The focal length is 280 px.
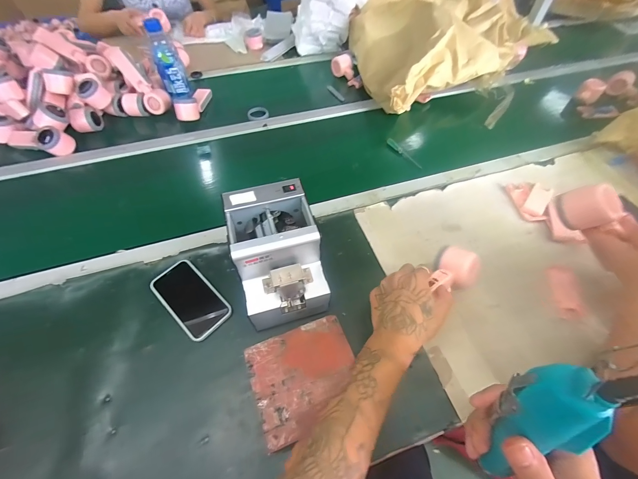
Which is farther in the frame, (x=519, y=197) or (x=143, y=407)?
(x=519, y=197)

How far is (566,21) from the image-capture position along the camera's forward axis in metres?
1.255

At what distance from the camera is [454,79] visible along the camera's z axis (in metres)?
0.797

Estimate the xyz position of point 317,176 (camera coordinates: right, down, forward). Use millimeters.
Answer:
(-5, -225, 1006)

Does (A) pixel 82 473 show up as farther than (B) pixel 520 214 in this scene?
No

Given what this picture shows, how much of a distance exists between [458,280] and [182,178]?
1219 mm

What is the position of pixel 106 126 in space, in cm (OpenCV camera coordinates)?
(-60.2, -31.8, 79.5)

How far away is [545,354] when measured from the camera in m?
0.436

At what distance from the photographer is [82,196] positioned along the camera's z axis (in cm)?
108.8

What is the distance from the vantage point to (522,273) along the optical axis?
1.712 ft

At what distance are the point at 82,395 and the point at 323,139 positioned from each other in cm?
85.2

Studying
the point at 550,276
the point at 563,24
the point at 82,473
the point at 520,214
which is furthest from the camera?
the point at 563,24

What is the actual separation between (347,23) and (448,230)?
0.822m

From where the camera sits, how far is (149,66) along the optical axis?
2.810 ft

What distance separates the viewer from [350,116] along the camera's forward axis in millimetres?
870

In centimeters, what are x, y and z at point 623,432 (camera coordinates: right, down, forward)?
(37.9, 24.0, 35.0)

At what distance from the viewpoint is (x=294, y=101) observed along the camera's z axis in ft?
3.750

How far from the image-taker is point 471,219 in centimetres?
58.4

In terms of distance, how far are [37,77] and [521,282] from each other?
1.202 metres

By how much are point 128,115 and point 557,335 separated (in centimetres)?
109.9

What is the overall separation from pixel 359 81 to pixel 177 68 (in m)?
0.528

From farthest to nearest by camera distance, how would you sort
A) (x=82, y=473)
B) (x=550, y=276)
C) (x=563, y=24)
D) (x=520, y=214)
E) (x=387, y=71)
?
(x=563, y=24)
(x=387, y=71)
(x=520, y=214)
(x=550, y=276)
(x=82, y=473)

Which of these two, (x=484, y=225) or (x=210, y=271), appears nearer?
(x=210, y=271)
